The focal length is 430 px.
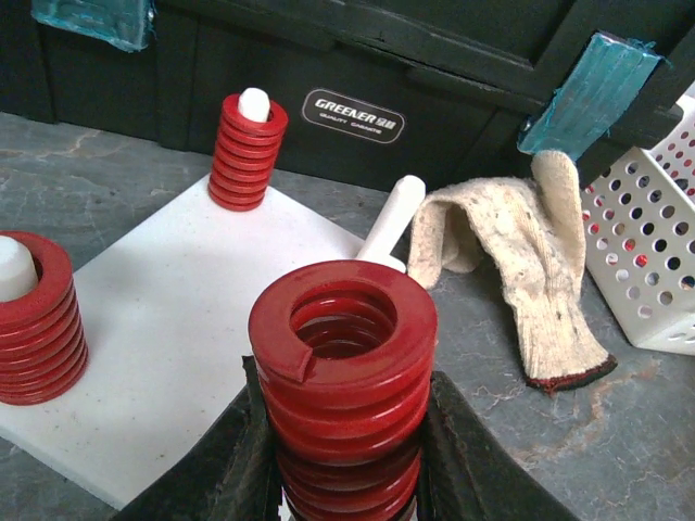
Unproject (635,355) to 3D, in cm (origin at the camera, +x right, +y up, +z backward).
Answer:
(18.4, -5.9, -27.4)

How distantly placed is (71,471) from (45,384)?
30 mm

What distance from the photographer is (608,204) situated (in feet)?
1.005

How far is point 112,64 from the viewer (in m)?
0.211

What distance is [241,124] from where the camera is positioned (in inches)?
7.38

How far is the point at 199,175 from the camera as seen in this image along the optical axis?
250mm

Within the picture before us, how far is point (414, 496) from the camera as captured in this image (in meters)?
0.086

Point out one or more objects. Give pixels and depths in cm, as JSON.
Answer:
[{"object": "wider spring", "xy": [33, 315], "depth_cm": 10.5}, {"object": "large spring", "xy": [342, 338], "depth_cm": 8.8}, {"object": "narrow spring", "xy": [247, 152], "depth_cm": 19.6}, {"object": "glove", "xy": [521, 272], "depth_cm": 22.8}, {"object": "white board", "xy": [186, 327], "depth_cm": 17.3}]

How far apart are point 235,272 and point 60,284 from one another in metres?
0.089

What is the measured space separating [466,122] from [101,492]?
0.246 meters

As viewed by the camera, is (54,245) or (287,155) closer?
(54,245)

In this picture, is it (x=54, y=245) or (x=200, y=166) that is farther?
(x=200, y=166)

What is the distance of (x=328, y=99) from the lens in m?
0.234

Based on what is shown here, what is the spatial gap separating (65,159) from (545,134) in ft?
0.890

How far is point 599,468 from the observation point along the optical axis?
208mm

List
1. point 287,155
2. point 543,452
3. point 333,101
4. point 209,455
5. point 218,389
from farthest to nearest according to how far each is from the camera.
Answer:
point 287,155
point 333,101
point 543,452
point 218,389
point 209,455

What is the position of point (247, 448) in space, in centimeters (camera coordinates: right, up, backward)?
(-1.7, -2.9, -6.6)

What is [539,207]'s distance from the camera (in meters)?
0.266
